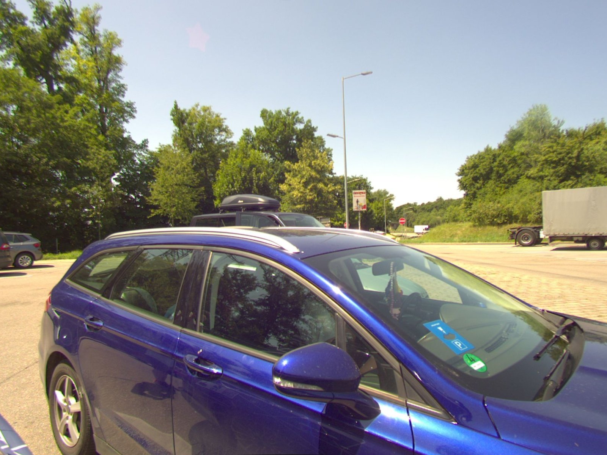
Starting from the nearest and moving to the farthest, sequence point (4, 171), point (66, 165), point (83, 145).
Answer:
1. point (4, 171)
2. point (66, 165)
3. point (83, 145)

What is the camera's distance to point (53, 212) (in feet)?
90.8

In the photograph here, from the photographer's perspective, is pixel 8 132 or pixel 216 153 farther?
pixel 216 153

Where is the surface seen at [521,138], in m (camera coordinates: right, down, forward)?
(27.37, -10.83, 48.82)

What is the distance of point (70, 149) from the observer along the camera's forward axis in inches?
1120

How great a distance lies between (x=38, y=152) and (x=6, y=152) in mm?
2656

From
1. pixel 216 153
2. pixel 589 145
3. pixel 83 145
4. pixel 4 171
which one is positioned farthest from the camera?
pixel 216 153

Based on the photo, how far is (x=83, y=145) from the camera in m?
31.5

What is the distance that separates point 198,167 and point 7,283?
35.8 metres

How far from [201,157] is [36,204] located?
19.7 m

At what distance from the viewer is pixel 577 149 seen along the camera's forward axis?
34918 mm

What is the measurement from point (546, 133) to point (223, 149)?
133ft

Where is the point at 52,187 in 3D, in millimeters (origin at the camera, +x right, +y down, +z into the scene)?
(-17422, -2667, 25514)

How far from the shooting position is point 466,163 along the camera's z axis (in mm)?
49021

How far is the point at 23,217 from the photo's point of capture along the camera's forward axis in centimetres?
2574

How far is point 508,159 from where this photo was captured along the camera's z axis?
47395 mm

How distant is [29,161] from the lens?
2453 cm

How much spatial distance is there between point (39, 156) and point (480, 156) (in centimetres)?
4641

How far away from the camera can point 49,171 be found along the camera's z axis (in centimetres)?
2692

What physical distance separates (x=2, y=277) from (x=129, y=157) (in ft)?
96.7

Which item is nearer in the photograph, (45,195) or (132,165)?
(45,195)

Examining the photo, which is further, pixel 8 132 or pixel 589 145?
pixel 589 145

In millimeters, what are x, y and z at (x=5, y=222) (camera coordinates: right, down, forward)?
(-20244, -323, 24887)
